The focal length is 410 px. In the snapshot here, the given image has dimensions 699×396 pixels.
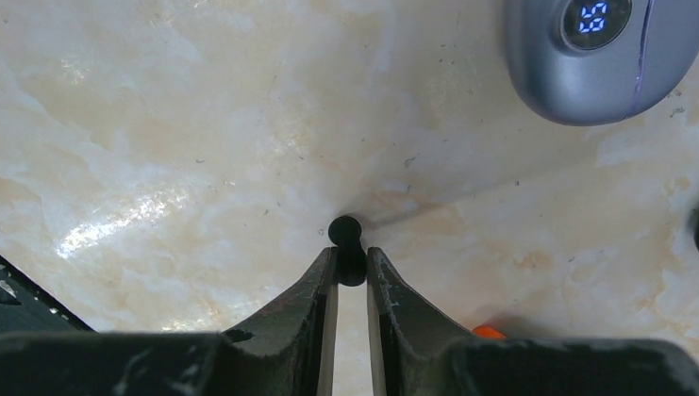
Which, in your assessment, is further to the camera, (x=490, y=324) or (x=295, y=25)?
(x=490, y=324)

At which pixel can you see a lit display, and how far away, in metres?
[605,34], 0.091 metres

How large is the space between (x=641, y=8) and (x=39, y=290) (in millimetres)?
249

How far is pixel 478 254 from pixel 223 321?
12.4cm

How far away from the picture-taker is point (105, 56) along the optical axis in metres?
0.129

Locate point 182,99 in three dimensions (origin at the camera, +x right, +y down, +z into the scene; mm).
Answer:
(-55, -32, 135)

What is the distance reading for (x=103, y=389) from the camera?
0.104 ft

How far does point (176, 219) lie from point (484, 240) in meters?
0.123

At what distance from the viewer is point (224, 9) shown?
119 mm

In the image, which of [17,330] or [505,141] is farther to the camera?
[17,330]

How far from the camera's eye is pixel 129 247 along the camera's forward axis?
0.174 meters

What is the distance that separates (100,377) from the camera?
3.2 cm

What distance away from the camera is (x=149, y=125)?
0.141 meters

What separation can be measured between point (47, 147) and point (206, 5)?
0.270 ft

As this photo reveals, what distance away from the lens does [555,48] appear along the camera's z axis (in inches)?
3.73

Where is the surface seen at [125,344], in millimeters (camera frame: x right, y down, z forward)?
(-18, 12, 34)

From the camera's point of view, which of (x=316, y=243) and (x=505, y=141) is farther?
(x=316, y=243)

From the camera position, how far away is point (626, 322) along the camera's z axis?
18.7 centimetres
